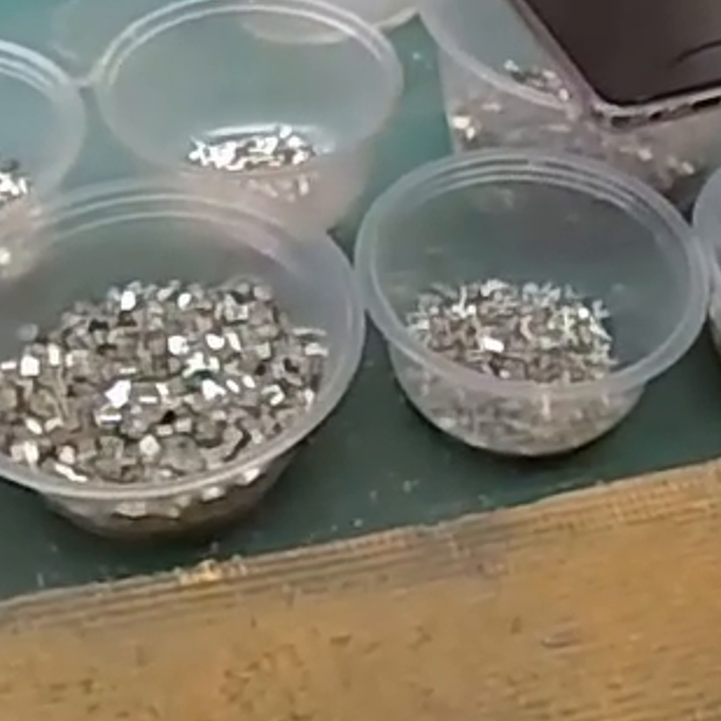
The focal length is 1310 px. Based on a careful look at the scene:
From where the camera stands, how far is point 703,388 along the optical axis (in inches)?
18.93

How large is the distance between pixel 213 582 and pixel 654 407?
171 millimetres

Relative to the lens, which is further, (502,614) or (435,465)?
(435,465)

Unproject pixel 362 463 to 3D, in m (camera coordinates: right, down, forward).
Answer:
(0.001, 0.035, 0.450)

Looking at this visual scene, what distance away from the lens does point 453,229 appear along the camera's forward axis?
539 millimetres

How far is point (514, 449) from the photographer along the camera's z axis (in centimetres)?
44.6

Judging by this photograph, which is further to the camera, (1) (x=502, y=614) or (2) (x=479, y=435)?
(2) (x=479, y=435)

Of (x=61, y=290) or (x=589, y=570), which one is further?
(x=61, y=290)

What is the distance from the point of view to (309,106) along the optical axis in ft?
1.880

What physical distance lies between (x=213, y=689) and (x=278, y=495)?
2.97 inches

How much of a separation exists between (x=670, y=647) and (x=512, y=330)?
0.128 meters

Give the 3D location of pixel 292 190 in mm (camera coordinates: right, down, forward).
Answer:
(-28, -70, 542)

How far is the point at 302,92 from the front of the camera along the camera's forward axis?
0.580 m

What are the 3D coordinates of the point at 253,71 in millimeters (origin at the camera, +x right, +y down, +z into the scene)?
(-48, -130, 588)

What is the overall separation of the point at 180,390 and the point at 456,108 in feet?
0.608

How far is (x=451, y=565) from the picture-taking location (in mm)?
418

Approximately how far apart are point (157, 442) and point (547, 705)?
14.5 cm

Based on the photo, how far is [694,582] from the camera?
1.366ft

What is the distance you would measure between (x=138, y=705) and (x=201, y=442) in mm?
83

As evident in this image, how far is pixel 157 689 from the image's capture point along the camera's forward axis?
1.281 ft

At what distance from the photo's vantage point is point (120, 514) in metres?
0.403
